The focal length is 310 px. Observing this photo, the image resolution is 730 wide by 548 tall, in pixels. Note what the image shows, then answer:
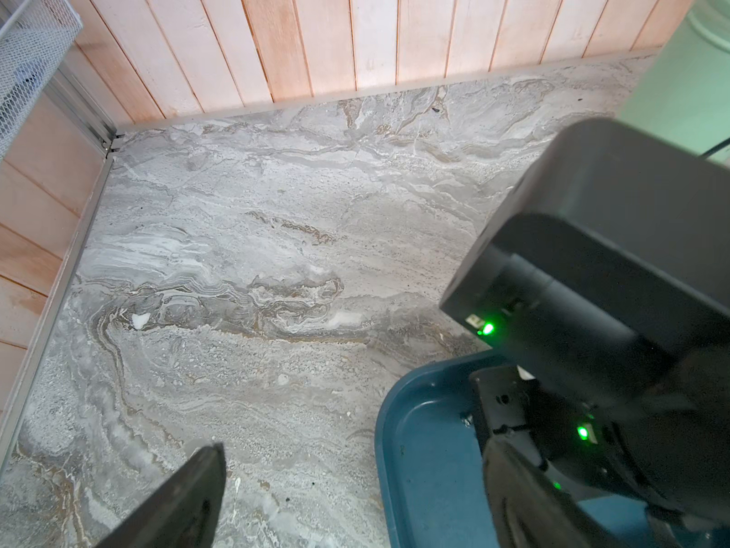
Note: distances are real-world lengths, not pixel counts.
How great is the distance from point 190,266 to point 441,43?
44.3 cm

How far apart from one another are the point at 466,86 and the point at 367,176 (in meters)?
0.200

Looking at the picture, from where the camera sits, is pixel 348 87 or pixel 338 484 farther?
pixel 348 87

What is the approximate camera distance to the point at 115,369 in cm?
30.3

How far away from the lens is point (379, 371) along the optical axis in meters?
0.285

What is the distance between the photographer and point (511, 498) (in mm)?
80

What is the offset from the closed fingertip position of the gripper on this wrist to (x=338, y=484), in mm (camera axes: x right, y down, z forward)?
(-19, 109, 154)

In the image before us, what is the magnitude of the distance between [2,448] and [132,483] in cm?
14.9

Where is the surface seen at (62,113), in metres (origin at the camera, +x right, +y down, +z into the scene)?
(-0.445, -0.221, 0.440)

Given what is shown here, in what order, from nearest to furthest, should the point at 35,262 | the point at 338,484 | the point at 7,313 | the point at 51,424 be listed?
1. the point at 338,484
2. the point at 51,424
3. the point at 7,313
4. the point at 35,262

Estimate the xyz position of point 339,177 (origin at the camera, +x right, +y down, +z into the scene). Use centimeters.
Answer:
(-3.4, -11.3, 39.0)

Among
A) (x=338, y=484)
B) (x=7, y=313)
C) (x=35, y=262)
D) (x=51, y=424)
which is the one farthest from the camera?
(x=35, y=262)

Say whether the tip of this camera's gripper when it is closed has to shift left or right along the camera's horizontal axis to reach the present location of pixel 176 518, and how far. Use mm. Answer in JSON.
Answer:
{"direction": "left", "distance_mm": 39}

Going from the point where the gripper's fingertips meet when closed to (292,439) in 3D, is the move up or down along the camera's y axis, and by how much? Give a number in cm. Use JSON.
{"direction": "down", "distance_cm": 8.4}

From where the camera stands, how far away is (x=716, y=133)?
27.5cm

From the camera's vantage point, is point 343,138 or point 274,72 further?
point 274,72

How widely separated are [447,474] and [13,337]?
1.663 feet

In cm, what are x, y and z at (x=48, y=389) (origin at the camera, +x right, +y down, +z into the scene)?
(-32.4, 11.0, 29.9)

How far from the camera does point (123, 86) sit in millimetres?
456

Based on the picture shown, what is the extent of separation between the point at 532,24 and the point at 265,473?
60.5cm

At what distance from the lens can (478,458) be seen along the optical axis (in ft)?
0.816

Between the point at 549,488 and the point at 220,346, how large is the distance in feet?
0.993

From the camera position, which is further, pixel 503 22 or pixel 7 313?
pixel 503 22

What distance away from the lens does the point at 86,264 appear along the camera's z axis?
361mm

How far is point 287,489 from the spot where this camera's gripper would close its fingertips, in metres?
0.202

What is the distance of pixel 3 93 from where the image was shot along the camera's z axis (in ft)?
0.937

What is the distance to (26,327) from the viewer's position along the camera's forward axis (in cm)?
36.6
